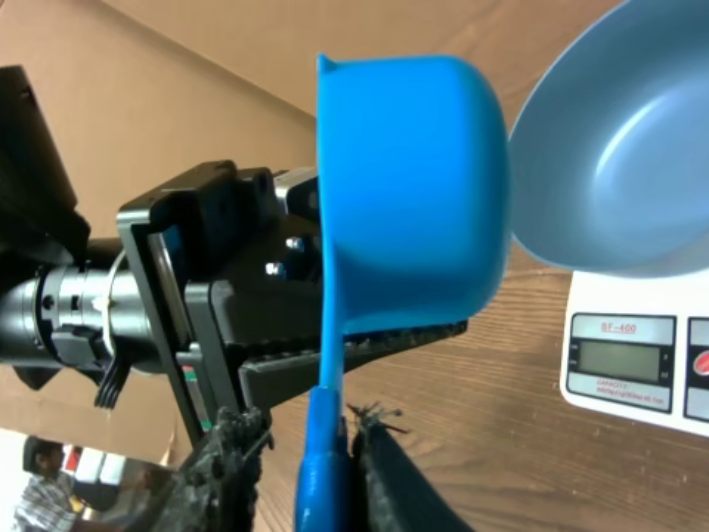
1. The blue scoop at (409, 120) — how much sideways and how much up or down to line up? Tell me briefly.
Approximately 2.3 centimeters right and 5.6 centimeters up.
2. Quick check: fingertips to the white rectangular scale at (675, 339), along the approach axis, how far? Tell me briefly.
Around 16.0 centimeters to go.
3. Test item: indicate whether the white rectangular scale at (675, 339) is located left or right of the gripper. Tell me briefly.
Right, I think.
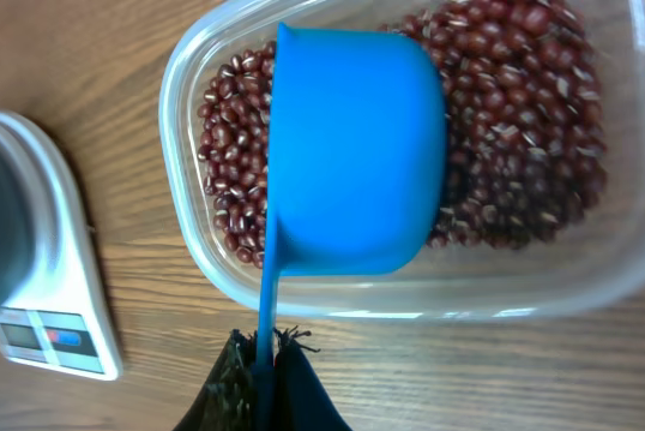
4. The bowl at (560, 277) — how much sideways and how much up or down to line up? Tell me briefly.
Approximately 8.3 centimeters right and 0.8 centimeters up.
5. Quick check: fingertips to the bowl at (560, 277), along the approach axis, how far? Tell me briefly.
Around 2.2 centimeters to go.
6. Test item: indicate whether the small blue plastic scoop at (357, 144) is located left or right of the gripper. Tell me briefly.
Right, I think.
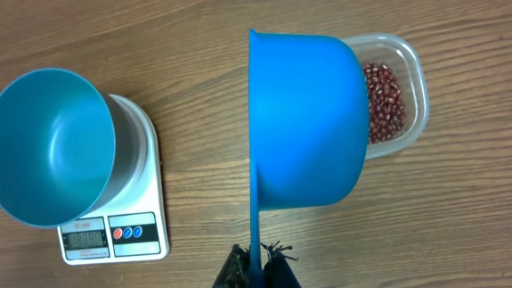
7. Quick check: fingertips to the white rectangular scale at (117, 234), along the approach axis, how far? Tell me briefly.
Around 22.6 centimeters to go.
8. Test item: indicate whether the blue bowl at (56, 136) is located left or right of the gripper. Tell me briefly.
Left, I think.
